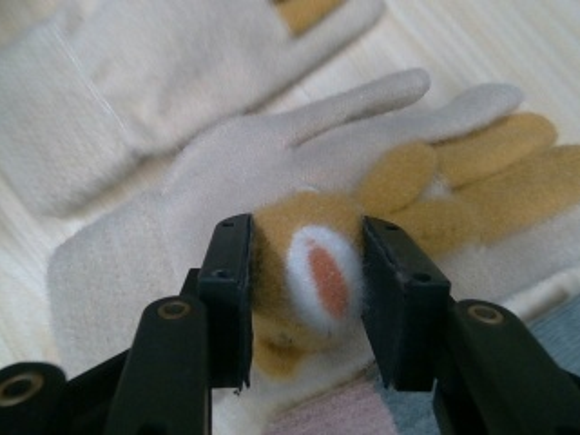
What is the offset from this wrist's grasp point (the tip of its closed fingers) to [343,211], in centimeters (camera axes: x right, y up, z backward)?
(0.9, 0.8, 2.8)

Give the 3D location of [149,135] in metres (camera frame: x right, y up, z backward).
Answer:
(-0.059, 0.035, -0.163)

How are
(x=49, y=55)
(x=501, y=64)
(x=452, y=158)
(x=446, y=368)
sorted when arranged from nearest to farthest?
(x=446, y=368) < (x=452, y=158) < (x=49, y=55) < (x=501, y=64)

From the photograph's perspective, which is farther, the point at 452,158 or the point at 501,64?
the point at 501,64

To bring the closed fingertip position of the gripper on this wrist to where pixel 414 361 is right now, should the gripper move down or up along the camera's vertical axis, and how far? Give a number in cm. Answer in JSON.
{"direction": "down", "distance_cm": 1.9}

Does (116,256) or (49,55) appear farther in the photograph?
(49,55)

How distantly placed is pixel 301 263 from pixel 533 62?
185 millimetres

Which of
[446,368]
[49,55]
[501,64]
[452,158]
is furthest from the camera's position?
[501,64]

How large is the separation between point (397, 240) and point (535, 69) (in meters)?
0.168

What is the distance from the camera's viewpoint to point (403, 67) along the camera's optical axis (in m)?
0.191

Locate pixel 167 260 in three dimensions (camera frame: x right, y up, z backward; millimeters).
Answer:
(-33, -12, -105)

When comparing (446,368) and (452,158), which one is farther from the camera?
(452,158)

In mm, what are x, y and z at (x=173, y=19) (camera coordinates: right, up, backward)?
(-50, 85, -165)

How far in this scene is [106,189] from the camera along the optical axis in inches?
6.86

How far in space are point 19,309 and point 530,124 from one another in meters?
0.201

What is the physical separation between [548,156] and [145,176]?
0.150m

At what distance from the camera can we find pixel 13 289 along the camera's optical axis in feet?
0.544

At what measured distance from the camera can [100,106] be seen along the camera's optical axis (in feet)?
0.524

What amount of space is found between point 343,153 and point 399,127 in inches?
0.68

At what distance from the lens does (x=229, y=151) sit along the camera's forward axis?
0.107m

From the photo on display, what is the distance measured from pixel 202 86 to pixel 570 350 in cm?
19.0

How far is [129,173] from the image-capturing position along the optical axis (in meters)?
0.176

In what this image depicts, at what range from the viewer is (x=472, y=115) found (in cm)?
10.7

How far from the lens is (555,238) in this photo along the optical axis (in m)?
0.102

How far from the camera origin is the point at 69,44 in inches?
6.35

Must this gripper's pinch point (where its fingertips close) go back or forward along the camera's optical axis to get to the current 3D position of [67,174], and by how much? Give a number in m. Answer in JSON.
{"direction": "forward", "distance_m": 0.044}

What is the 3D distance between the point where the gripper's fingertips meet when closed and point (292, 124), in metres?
0.033
